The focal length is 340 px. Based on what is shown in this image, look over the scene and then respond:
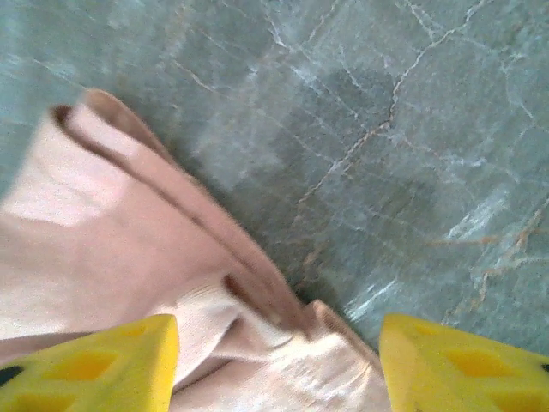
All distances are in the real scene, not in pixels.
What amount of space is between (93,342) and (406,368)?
71 mm

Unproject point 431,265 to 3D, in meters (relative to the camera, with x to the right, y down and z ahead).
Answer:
(0.052, 0.021, 0.113)

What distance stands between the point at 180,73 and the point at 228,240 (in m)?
0.06

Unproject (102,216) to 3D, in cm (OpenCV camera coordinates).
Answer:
(-6.8, 0.5, 12.8)

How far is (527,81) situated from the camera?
3.71 inches

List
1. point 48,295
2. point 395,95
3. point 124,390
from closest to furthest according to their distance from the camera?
point 124,390, point 395,95, point 48,295

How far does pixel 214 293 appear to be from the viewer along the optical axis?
0.11m

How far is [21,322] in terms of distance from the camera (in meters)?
0.13

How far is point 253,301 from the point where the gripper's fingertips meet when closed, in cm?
2.4

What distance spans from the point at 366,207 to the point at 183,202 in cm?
6.4

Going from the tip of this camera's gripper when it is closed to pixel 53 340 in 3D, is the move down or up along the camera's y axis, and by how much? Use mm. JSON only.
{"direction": "down", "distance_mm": 22}

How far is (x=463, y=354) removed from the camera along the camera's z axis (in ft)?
0.23

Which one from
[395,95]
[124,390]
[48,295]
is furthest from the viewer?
[48,295]

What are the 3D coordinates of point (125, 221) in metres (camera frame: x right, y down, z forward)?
(-0.058, 0.007, 0.128)

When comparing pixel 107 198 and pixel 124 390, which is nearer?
pixel 124 390

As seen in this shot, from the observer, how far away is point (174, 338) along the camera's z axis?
9.1 centimetres

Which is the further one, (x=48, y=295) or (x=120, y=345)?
(x=48, y=295)

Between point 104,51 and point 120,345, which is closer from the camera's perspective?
point 120,345

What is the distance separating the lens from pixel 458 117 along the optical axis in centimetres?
10.0

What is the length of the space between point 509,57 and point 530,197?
0.04 metres

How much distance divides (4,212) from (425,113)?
0.532 ft

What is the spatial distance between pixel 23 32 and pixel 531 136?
6.81 inches

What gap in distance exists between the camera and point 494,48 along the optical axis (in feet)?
0.31

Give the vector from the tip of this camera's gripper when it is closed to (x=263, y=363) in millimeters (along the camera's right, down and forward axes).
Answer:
(-6, 24, 30)

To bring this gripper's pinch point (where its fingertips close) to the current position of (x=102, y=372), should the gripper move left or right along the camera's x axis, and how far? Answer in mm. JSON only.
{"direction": "left", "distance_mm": 33}

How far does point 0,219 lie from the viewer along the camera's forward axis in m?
0.14

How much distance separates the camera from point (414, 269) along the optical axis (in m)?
0.12
